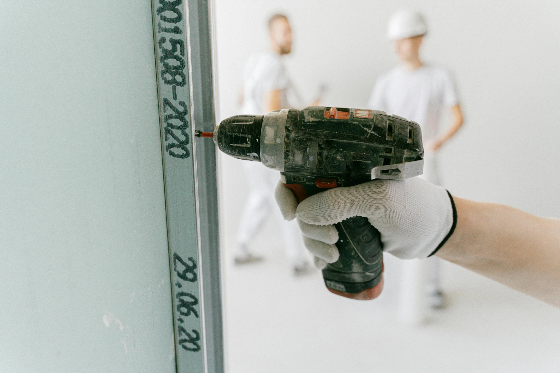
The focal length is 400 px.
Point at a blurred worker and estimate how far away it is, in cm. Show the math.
Pixel: (421, 108)
Endpoints: (410, 12), (435, 307)
Size in pixels = √((435 - 410)² + (307 - 12)²) = 296 px
Actual size ≈ 176.7 cm
Distance from the camera = focal length × actual size / size in pixels = 400 × 176.7 / 296 = 238.8 cm
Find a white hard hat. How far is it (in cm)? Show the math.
Pixel: (406, 25)
Endpoints: (387, 28), (425, 22)
Size in pixels = √((425 - 387)² + (28 - 22)²) = 38 px
Actual size ≈ 22.8 cm
Distance from the camera = focal length × actual size / size in pixels = 400 × 22.8 / 38 = 240.0 cm
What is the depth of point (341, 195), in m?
1.047
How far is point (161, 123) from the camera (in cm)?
88.6
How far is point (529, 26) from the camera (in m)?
2.735
